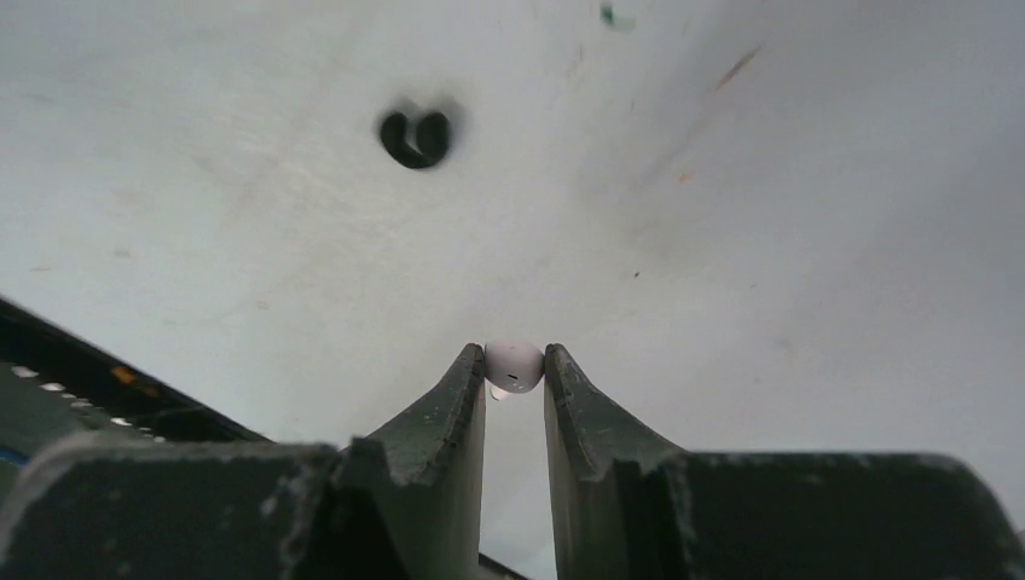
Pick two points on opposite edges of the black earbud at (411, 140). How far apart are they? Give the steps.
True span ≈ 2.5 cm
Opposite edges: (381, 140), (449, 140)
Apparent span = 449 − 381 = 68 px
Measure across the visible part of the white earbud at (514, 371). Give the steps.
True span ≈ 1.5 cm
Opposite edges: (514, 341), (514, 393)
Apparent span = 393 − 341 = 52 px
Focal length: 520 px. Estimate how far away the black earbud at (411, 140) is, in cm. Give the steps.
Distance = focal length × true span ÷ apparent span = 520 × 2.5 ÷ 68 = 19.1 cm
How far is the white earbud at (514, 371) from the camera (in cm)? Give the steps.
Distance = focal length × true span ÷ apparent span = 520 × 1.5 ÷ 52 = 15.0 cm
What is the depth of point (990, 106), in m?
0.188
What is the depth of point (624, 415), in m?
0.093
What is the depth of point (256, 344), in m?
0.240
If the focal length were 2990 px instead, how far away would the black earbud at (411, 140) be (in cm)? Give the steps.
Distance = focal length × true span ÷ apparent span = 2990 × 2.5 ÷ 68 = 109.9 cm
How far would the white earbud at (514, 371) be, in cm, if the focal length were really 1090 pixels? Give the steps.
Distance = focal length × true span ÷ apparent span = 1090 × 1.5 ÷ 52 = 31.4 cm
